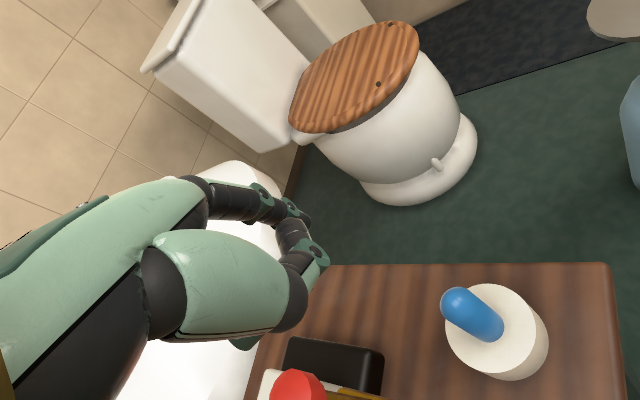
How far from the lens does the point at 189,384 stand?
0.514 metres

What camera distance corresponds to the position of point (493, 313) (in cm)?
27.8

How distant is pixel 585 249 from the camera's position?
105.8cm

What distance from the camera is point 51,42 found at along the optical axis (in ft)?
4.234

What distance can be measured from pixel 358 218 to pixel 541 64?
953 mm

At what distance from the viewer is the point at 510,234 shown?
1.213 metres

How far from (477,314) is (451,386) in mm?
119

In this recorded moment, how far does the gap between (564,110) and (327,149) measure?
0.843 meters

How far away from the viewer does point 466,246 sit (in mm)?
1291

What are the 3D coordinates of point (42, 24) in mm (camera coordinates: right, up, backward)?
(-962, 608, -1277)

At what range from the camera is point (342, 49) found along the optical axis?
134.1cm

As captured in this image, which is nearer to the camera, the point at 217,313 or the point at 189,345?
the point at 217,313

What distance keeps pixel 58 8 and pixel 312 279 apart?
1681 mm

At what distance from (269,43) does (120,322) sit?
4.697 ft

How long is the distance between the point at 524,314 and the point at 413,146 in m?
1.012

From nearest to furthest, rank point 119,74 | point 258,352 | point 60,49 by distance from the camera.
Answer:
point 258,352 → point 60,49 → point 119,74

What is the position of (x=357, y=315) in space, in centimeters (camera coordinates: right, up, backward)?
(4.4, -13.5, -43.0)

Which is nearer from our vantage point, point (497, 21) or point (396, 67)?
point (396, 67)

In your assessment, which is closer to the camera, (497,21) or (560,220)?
(560,220)

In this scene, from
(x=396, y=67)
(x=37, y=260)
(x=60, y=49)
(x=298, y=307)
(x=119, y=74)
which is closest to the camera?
(x=37, y=260)

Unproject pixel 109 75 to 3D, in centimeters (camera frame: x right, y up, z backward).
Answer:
(-81.3, 48.1, -142.2)

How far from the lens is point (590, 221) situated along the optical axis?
3.551 feet

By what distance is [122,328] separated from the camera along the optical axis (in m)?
0.060
